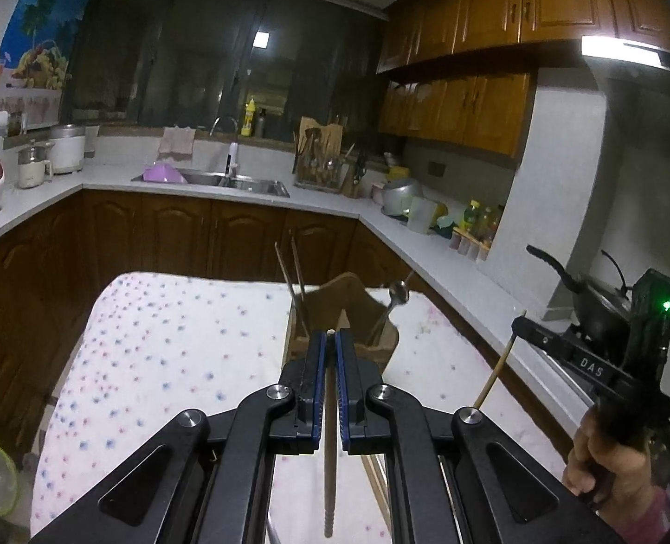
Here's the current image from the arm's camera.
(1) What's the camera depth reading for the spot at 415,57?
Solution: About 1.19m.
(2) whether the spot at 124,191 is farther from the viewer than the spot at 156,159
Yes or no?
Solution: no
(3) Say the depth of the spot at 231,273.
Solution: The spot at 231,273 sits about 1.36m away.
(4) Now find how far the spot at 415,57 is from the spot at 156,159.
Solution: About 1.65m apart.
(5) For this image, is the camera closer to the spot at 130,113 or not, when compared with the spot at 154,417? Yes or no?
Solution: no
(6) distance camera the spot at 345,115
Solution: Around 1.79m.
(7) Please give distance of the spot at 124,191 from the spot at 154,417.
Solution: The distance is about 1.17m.
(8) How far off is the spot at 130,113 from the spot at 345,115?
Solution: It comes to 1.53m.
